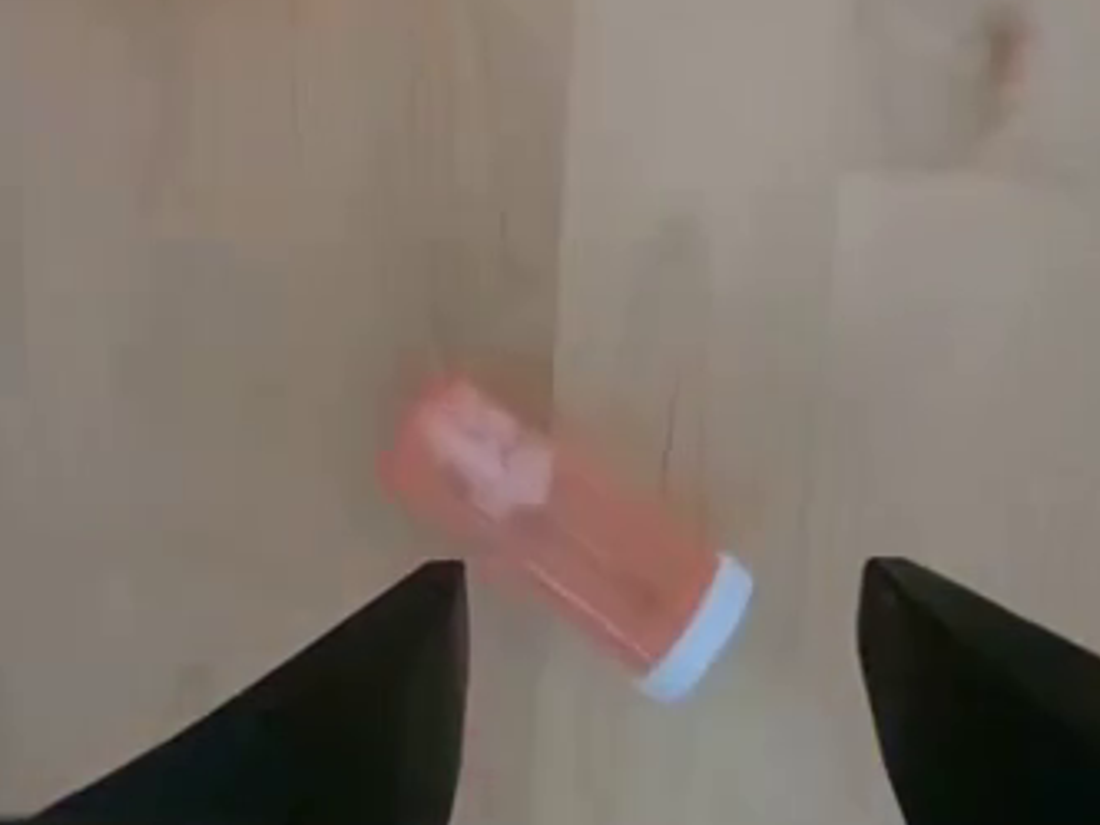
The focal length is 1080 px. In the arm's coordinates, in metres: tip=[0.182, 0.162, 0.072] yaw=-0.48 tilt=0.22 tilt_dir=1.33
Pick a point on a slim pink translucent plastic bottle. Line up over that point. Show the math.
Slim pink translucent plastic bottle: at (511, 492)
Going straight down, the gripper lands at: (645, 458)
Gap right in the picture ≈ -0.023 m
Gap up in the picture ≈ -0.005 m
Picture right, in the arm's axes = (cos(yaw), sin(yaw)) = (cos(-0.48), sin(-0.48)) = (0.887, -0.462)
Picture up, in the arm's axes = (-sin(yaw), cos(yaw)) = (0.462, 0.887)
Move = gap right × picture right + gap up × picture up = -0.023 × (0.887, -0.462) + (-0.005) × (0.462, 0.887) = (-0.023, 0.006) m
Target = tip + move = (0.182, 0.162) + (-0.023, 0.006) = (0.159, 0.168) m
Distance to move = √((-0.023)² + 0.006²) = 0.024 m
Already lined up (within 0.02 m)? 0.024 ≥ 0.02, so no
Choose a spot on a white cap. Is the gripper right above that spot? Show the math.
White cap: at (690, 657)
Going straight down, the gripper lands at: (645, 458)
Gap right in the picture ≈ 0.008 m
Gap up in the picture ≈ -0.030 m
Picture right, in the arm's axes = (cos(yaw), sin(yaw)) = (cos(-0.48), sin(-0.48)) = (0.887, -0.462)
Picture up, in the arm's axes = (-sin(yaw), cos(yaw)) = (0.462, 0.887)
Move = gap right × picture right + gap up × picture up = 0.008 × (0.887, -0.462) + (-0.030) × (0.462, 0.887) = (-0.007, -0.030) m
Target = tip + move = (0.182, 0.162) + (-0.007, -0.030) = (0.175, 0.132) m
Distance to move = √((-0.007)² + (-0.030)²) = 0.031 m
Lined up (within 0.02 m)? 0.031 ≥ 0.02, so no
